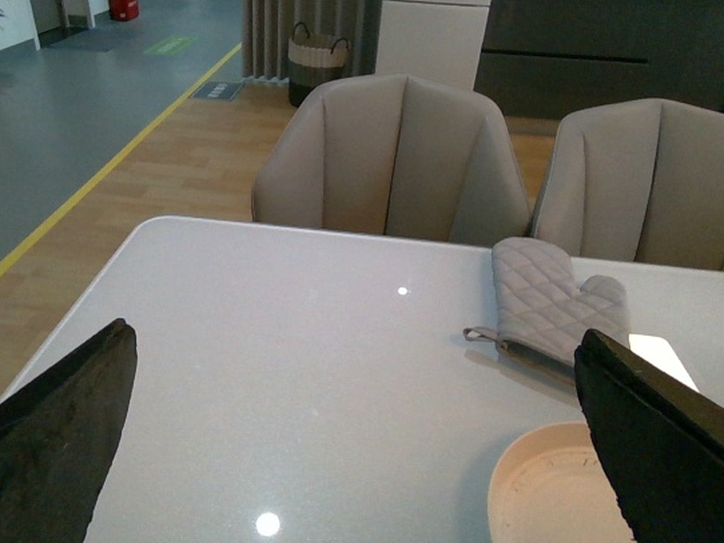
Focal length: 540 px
How do I get my jaws over to the plate at column 552, row 495? Need all three directions.
Right 19.4 centimeters, down 33.4 centimeters, forward 18.8 centimeters.
